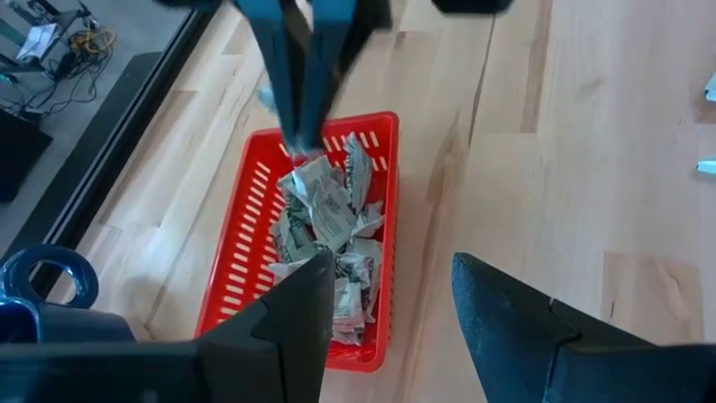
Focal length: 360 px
Prompt: Project the fingertip-to-blue mug at (38, 320) vector onto the approach axis: how long is it? Measure in centimeters. Leave out the unit.
Response: 7.7

Prompt: Sideways adjustment for the blue mug at (38, 320)? Measure in centimeters.
Response: left: 19.9

Prompt: What is the fingertip distance to the red basket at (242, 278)? Measure in centimeters. Leave out the unit.
Response: 15.7

